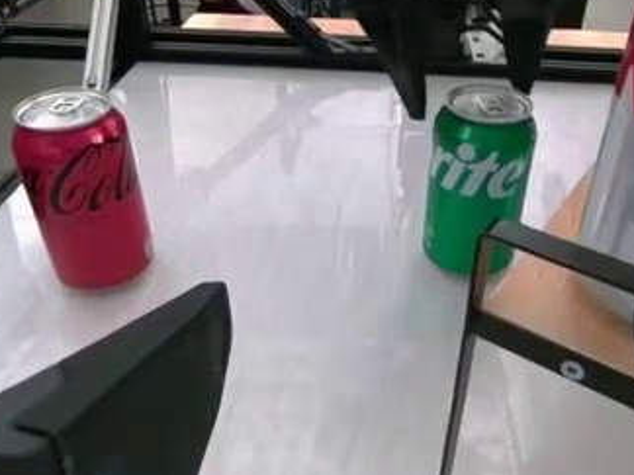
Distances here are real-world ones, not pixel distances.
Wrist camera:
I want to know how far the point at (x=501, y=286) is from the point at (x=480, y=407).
2.2 inches.
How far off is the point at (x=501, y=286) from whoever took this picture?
8.5 inches.
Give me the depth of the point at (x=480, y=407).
9.6 inches.
